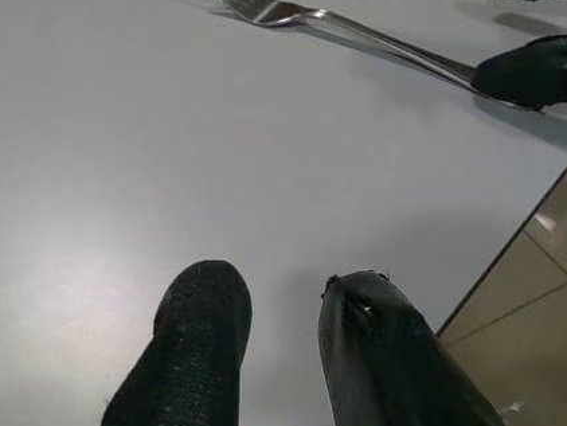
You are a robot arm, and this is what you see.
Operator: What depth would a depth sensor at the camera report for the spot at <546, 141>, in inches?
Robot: approximately 9.8 inches
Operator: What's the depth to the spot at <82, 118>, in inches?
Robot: approximately 9.4 inches
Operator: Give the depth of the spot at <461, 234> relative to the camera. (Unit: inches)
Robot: approximately 8.6 inches
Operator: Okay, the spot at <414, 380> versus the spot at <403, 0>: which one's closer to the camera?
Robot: the spot at <414, 380>
